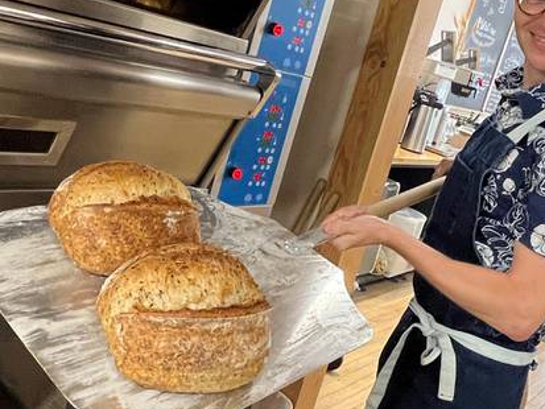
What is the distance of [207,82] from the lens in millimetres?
1527

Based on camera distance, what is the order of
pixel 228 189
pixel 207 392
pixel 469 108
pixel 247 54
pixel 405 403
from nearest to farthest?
pixel 207 392 < pixel 405 403 < pixel 247 54 < pixel 228 189 < pixel 469 108

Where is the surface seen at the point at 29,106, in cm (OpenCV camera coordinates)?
(-50, -21, 131)

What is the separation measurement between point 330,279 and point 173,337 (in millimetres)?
458

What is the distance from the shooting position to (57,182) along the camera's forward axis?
1.53 meters

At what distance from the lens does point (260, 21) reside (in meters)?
1.68

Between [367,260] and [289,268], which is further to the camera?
[367,260]

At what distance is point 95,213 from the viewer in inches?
49.8

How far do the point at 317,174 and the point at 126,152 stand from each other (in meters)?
0.81

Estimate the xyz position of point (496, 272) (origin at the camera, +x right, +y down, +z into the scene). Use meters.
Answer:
(0.39, 0.12, 1.04)

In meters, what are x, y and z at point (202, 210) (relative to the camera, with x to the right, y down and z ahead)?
(-0.18, 0.01, 1.61)

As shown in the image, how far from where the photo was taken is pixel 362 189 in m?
1.99

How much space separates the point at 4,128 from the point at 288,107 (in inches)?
36.2

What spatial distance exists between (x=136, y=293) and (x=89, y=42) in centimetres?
54

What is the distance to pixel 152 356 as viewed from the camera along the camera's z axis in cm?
104

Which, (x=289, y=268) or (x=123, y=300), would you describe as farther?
(x=289, y=268)

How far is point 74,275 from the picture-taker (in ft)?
4.12

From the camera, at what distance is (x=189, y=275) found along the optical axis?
1.15 meters

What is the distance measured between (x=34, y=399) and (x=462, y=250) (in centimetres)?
145

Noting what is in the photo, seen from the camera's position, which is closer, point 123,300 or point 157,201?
point 123,300

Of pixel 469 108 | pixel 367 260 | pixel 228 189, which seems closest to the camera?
pixel 228 189

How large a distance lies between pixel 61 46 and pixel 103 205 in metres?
0.33

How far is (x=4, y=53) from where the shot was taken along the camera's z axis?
3.83ft
